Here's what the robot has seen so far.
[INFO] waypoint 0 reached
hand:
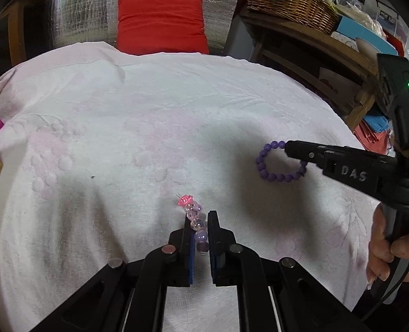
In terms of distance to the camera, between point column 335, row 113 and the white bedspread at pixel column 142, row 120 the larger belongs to point column 335, row 113.
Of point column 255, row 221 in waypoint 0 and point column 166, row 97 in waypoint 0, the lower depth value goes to point column 255, row 221 in waypoint 0.
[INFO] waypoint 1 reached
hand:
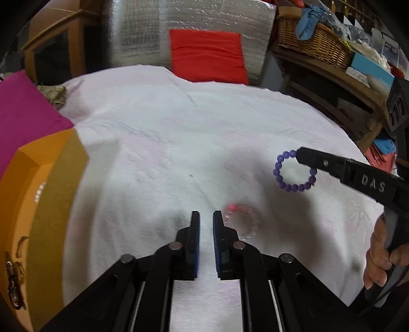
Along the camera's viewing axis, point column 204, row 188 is 8.1 inches out.
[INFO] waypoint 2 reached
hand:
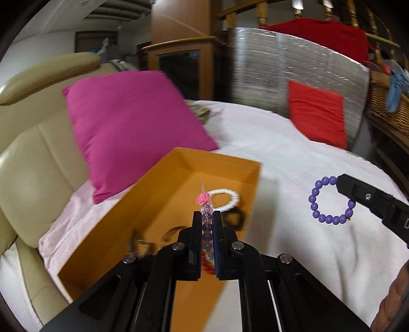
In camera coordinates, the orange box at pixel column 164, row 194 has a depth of 12.6 inches.
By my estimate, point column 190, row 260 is 2.8 inches from the camera.
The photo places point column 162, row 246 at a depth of 8.8 inches.
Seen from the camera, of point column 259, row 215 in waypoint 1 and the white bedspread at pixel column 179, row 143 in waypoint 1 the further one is the white bedspread at pixel column 179, row 143 in waypoint 1.
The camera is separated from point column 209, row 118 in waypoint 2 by 22.8 inches.
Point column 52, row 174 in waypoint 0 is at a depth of 5.3 inches.
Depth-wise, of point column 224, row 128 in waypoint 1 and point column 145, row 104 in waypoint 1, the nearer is point column 224, row 128 in waypoint 1.
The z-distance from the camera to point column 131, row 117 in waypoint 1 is 12.4 inches.
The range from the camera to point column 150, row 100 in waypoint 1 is 15.1 inches.
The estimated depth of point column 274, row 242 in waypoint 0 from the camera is 5.3 inches.
